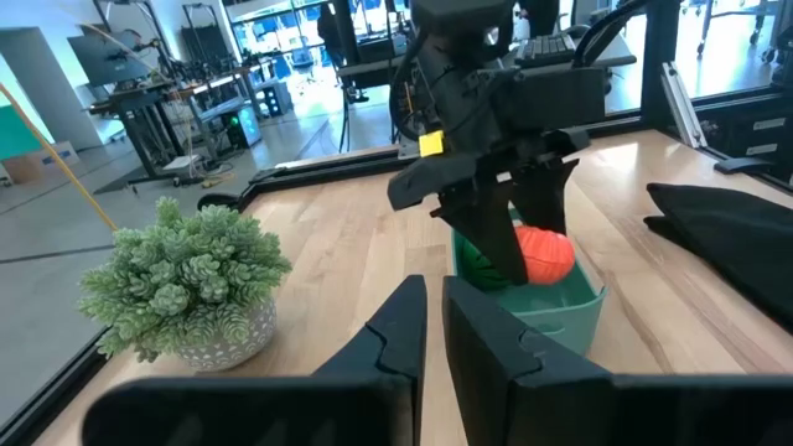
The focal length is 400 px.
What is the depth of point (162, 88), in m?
3.590
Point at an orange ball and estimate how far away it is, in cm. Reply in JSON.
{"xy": [547, 247], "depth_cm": 25.9}
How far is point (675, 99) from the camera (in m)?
0.601
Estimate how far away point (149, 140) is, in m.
3.727
